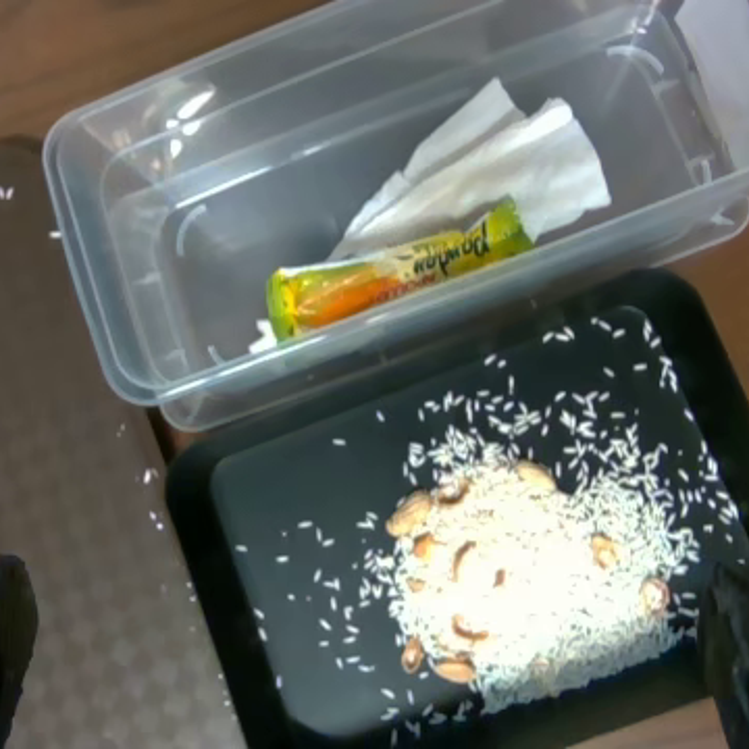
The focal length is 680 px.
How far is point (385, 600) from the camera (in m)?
0.340
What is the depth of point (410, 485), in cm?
34.8
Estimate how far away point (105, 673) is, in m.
0.356
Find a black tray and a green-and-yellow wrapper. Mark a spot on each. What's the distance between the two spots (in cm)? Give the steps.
Black tray: at (269, 477), depth ≈ 35.6 cm
Green-and-yellow wrapper: at (319, 292), depth ≈ 32.9 cm
Difference across the image ≈ 9.8 cm
Depth difference = 35.6 - 32.9 = 2.7 cm
Distance = √(difference across the image² + depth difference²) = √(9.8² + 2.7²) = 10.2 cm
